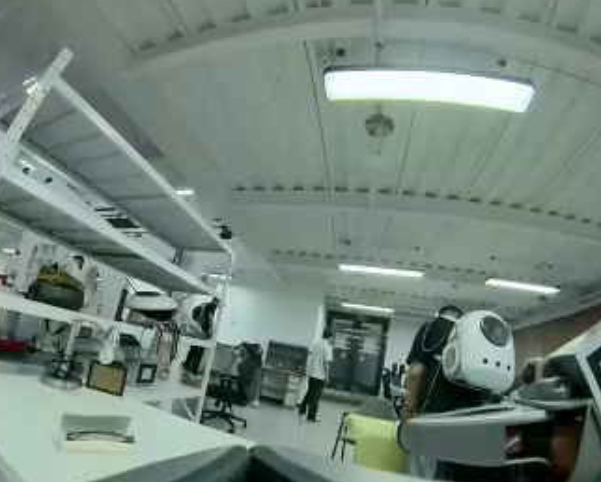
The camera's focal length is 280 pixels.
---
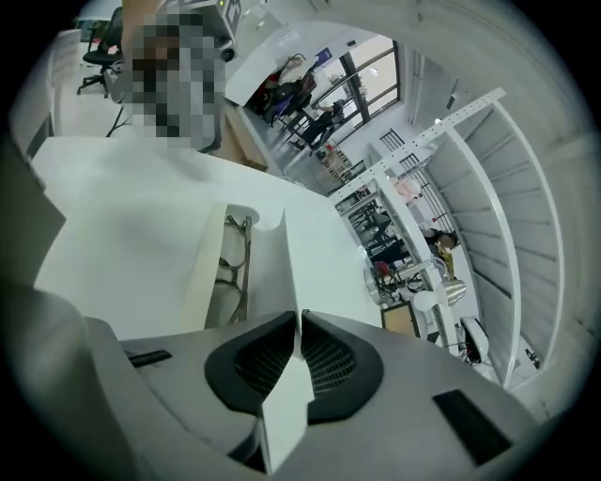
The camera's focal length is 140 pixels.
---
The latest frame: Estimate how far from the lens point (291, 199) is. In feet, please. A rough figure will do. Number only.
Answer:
1
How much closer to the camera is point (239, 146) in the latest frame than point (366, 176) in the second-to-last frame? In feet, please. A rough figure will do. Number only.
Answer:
5
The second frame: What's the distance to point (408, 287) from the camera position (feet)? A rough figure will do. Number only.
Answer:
3
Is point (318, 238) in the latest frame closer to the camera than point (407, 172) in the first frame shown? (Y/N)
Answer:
Y.
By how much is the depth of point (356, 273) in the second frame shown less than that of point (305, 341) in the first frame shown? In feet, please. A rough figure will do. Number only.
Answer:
13
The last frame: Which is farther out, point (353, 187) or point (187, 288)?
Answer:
point (353, 187)
